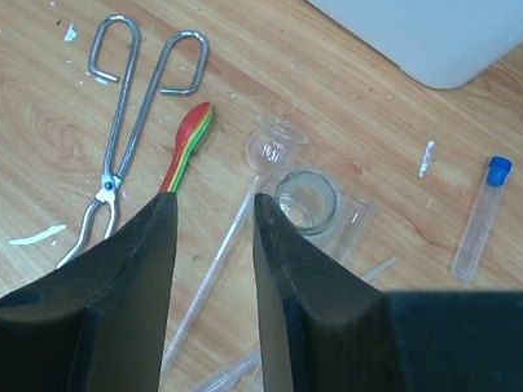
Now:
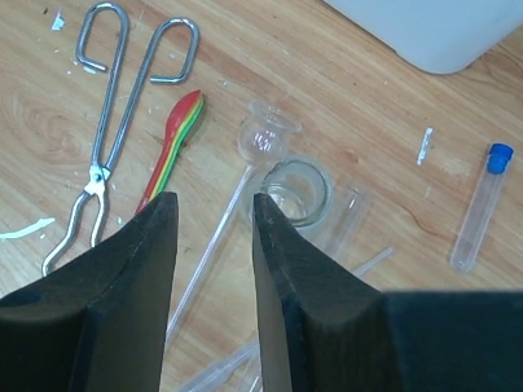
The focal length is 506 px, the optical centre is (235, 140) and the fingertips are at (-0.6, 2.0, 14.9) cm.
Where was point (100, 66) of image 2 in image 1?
[111, 77]
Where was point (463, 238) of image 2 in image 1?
[464, 249]
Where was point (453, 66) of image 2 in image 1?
[454, 82]
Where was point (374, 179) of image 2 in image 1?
[378, 190]
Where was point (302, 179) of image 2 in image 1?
[310, 189]
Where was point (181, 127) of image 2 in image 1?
[191, 137]
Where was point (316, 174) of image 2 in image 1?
[326, 185]
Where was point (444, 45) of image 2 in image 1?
[446, 62]
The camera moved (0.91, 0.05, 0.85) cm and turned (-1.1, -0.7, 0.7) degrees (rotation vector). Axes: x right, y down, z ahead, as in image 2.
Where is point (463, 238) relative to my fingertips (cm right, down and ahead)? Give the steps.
Match in image 1: (464, 249)
Lens distortion: small
Corrected for the turn = (464, 249) rotated by (1.1, 0.7, -0.7) degrees = (472, 237)
Parallax in x = 472 − 463 = 9 px, too small to triangulate
Depth by eye ≈ 30.3 cm
Right of the camera ≈ 13.8 cm
Down from the camera ≈ 6.0 cm
From the fingertips = (right, down, depth) − fingertips = (13.8, 6.0, 30.3) − (-0.6, 2.0, 14.9) = (14.4, 4.0, 15.4) cm
Would closing now pinch that exact spot? no
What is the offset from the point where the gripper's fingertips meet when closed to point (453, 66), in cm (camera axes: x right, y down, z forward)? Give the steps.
Match in image 1: (454, 82)
Lens distortion: small
Corrected for the turn = (454, 82) rotated by (1.1, 0.7, -0.7) degrees = (461, 69)
Parallax in x = 461 − 453 = 8 px, too small to triangulate
Depth by eye ≈ 31.4 cm
Right of the camera = (x − centre x) × depth / focal length = (453 − 235) × 31.4 / 506 = 13.5 cm
Down from the camera = (y − centre y) × depth / focal length = (66 − 140) × 31.4 / 506 = -4.6 cm
From the fingertips = (right, down, depth) − fingertips = (13.5, -4.6, 31.4) − (-0.6, 2.0, 14.9) = (14.1, -6.6, 16.5) cm
Would closing now pinch that exact spot? no
